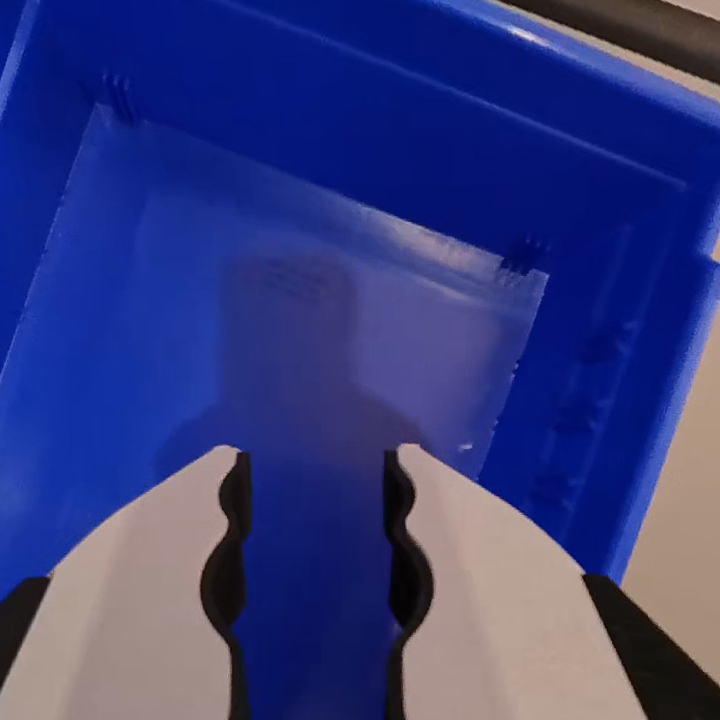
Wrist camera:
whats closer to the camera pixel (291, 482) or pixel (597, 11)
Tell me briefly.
Pixel (291, 482), by the look of it.
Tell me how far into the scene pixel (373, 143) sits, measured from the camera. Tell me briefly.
Maybe 0.243 m.
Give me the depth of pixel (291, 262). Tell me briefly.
Roughly 0.273 m from the viewpoint.
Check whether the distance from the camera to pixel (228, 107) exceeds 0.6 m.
no
